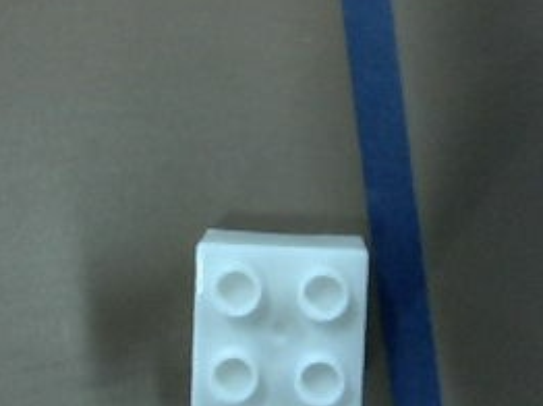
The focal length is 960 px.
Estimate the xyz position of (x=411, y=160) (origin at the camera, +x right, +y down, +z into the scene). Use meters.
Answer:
(0.029, -0.009, 0.195)

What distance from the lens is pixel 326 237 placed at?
0.645ft

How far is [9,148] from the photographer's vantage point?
7.77 inches

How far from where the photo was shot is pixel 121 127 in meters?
0.197

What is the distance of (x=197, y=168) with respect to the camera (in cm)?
19.7

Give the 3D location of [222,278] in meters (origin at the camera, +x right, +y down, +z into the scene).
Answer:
(-0.009, 0.014, 0.180)

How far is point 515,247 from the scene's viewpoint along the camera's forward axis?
0.196 metres

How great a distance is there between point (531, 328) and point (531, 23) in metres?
0.062

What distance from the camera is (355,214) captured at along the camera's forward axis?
0.647ft

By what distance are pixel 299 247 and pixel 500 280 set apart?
0.045 meters

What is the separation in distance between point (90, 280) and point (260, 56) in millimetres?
58

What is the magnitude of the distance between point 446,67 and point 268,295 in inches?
2.31

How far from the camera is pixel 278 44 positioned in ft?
0.636

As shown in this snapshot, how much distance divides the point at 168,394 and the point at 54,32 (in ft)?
0.257

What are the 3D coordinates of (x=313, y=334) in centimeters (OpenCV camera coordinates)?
(0.8, 2.5, 18.0)

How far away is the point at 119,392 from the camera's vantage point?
0.202 metres

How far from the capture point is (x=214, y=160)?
0.197m

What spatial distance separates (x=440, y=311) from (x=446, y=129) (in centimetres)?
3.8
